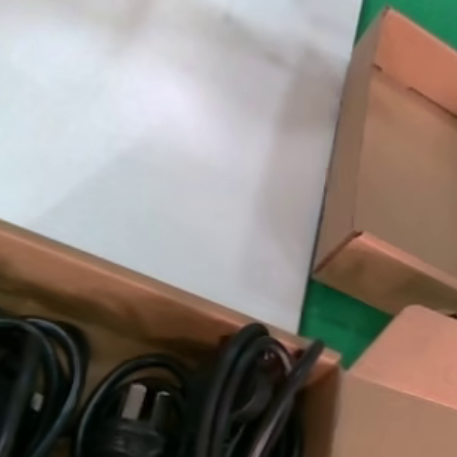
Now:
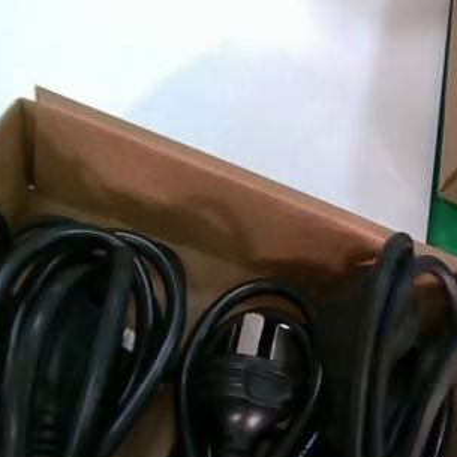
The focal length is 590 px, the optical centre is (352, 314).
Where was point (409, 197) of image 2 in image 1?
[290, 275]
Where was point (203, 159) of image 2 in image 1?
[102, 264]
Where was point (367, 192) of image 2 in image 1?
[252, 274]
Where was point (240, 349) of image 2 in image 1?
[124, 414]
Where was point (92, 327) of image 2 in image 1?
[5, 397]
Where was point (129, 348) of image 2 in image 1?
[37, 409]
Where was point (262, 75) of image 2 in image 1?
[168, 174]
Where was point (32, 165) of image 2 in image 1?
out of view
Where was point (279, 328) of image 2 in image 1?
[160, 395]
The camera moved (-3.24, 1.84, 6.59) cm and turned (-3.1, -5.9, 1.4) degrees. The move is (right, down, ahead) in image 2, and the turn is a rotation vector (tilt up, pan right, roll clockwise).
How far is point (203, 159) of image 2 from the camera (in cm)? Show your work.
Match in image 1: (102, 264)
Lens distortion: small
Corrected for the turn = (102, 264) rotated by (3.1, 5.9, -1.4) degrees = (168, 239)
Shift in y = 239 - 159 = 80 px
Pixels from centre = 239 - 314 = -75 px
Depth = (focal length * move down - pixels from centre * move ahead) / shift = (590 * 1.84 - (-75) * 6.59) / 80 = (1085.6 - (-494.25)) / 80 = 1579.85 / 80 = 19.7 cm
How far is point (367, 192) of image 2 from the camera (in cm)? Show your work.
Match in image 1: (252, 274)
Lens distortion: small
Corrected for the turn = (252, 274) rotated by (3.1, 5.9, -1.4) degrees = (312, 244)
Shift in x = 312 - 367 = -55 px
Pixels from centre = 312 - 352 = -40 px
Depth = (focal length * move right - pixels from centre * move ahead) / shift = (590 * (-3.24) - (-40) * 6.59) / (-55) = (-1911.6 - (-263.6)) / (-55) = -1648 / (-55) = 30.0 cm
